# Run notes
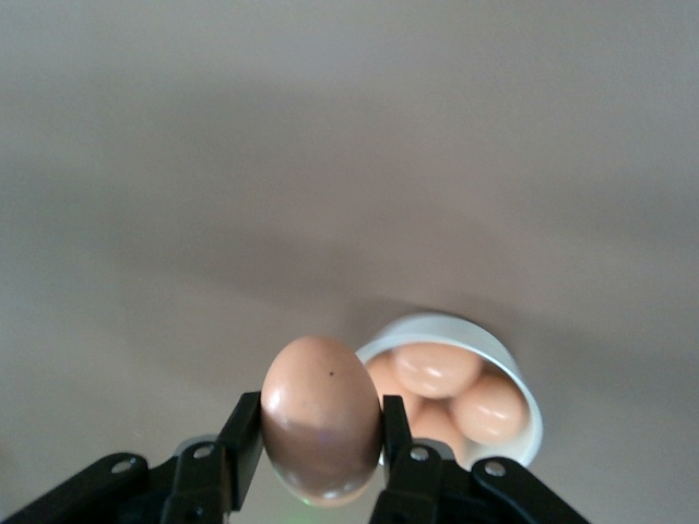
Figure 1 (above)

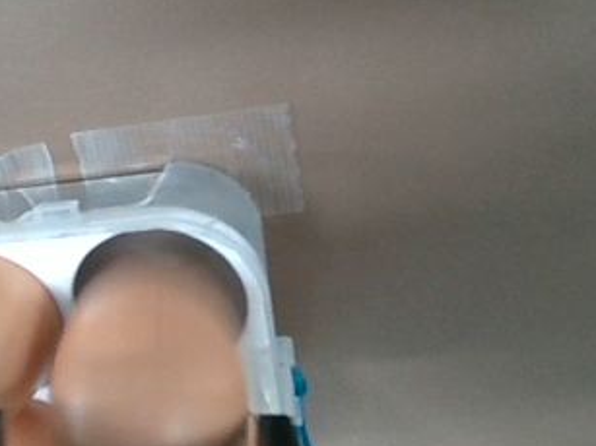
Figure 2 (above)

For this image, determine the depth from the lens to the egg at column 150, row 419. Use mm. 144 mm
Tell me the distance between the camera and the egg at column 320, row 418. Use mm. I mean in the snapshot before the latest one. 138 mm
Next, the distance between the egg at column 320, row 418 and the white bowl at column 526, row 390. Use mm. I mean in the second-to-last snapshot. 145 mm
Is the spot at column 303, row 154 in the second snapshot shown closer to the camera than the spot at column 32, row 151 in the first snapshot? yes
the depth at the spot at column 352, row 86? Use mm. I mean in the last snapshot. 186 mm
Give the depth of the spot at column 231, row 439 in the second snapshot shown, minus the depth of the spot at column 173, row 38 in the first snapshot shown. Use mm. -97 mm
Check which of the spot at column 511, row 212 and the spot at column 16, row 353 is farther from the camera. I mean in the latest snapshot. the spot at column 511, row 212
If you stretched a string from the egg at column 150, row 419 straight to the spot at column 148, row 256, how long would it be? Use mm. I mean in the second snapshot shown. 36 mm
